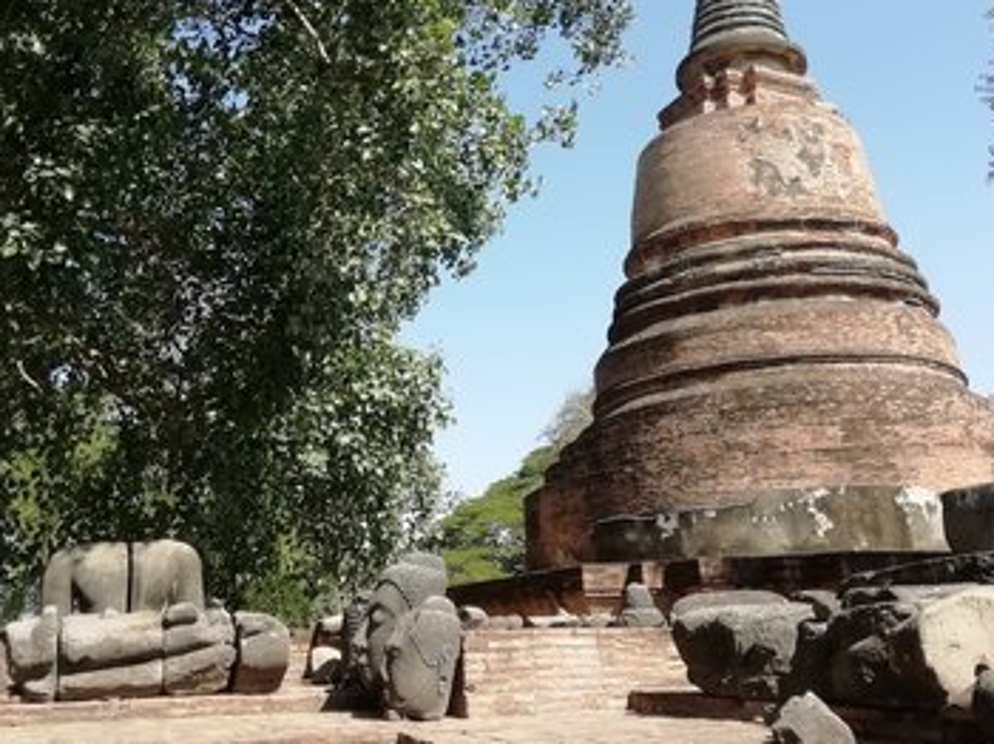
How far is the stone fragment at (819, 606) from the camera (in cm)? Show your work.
Opposite edges: (790, 599), (840, 599)
Actual span: about 27.6 cm
Span in the image = 840 - 790 = 50 px
Focal length: about 1140 px
Depth = focal length * actual span / span in the image = 1140 * 27.6 / 50 = 629.3 cm
